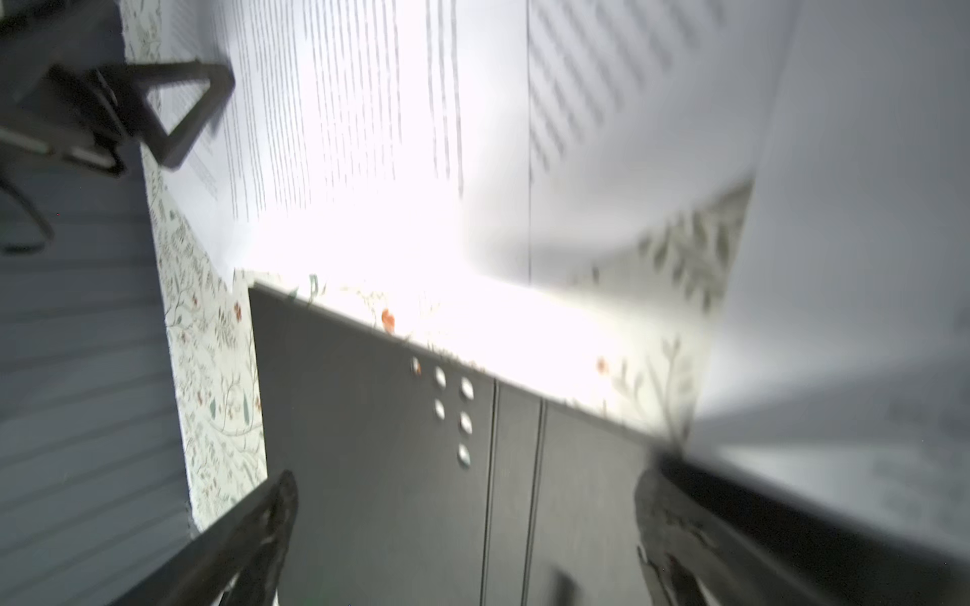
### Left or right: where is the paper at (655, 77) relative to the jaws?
right

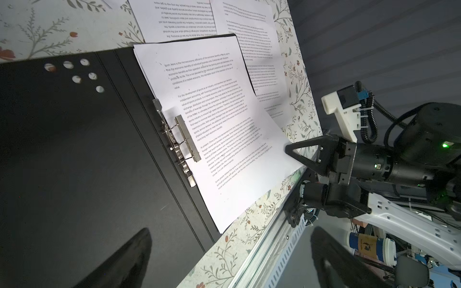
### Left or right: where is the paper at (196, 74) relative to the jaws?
left

